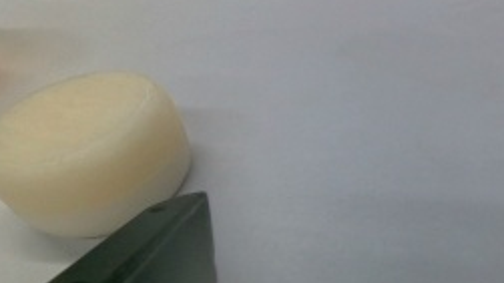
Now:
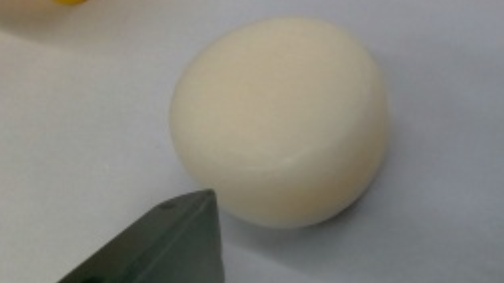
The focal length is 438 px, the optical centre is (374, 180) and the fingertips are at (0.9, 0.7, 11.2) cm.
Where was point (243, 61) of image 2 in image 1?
[51, 100]
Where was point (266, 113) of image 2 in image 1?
[64, 127]
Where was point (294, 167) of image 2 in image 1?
[85, 156]
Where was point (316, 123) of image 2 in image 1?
[107, 125]
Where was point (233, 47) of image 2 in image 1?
[44, 94]
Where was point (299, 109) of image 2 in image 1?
[93, 119]
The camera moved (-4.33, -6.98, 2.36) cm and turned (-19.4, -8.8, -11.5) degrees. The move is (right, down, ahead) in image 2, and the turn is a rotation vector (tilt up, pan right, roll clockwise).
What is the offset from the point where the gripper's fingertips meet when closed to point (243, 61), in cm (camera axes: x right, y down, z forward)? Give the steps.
Same point in image 1: (51, 100)
Lens distortion: small
Without the rotation = (51, 100) rotated by (19.4, 8.8, 11.5) degrees = (144, -116)
Parallax in y = -116 − 61 = -177 px
Pixels from centre = -116 − 180 = -296 px
Depth = (focal length × move down − pixels from centre × move ahead) / parallax = (438 × (-6.98) − (-296) × 2.36) / (-177) = (-3057.24 − (-698.56)) / (-177) = -2358.68 / (-177) = 13.3 cm
Right of the camera = (x − centre x) × depth / focal length = (243 − 374) × 13.3 / 438 = -4.0 cm
Down from the camera = (y − centre y) × depth / focal length = (61 − 180) × 13.3 / 438 = -3.6 cm
Offset = (right, down, depth) − fingertips = (-4.0, -3.6, 13.3) − (0.9, 0.7, 11.2) = (-4.9, -4.3, 2.1) cm
If I closed now, would that point be between the fingertips? no
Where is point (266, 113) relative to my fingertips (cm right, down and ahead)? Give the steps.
Same point in image 1: (64, 127)
Lens distortion: small
Without the rotation = (64, 127) rotated by (19.4, 8.8, 11.5) degrees = (157, -82)
Parallax in y = -82 − 113 = -195 px
Pixels from centre = -82 − 180 = -262 px
Depth = (focal length × move down − pixels from centre × move ahead) / parallax = (438 × (-6.98) − (-262) × 2.36) / (-195) = (-3057.24 − (-618.32)) / (-195) = -2438.92 / (-195) = 12.5 cm
Right of the camera = (x − centre x) × depth / focal length = (266 − 374) × 12.5 / 438 = -3.1 cm
Down from the camera = (y − centre y) × depth / focal length = (113 − 180) × 12.5 / 438 = -1.9 cm
Offset = (right, down, depth) − fingertips = (-3.1, -1.9, 12.5) − (0.9, 0.7, 11.2) = (-4.0, -2.6, 1.3) cm
If I closed now, would that point be between the fingertips? no
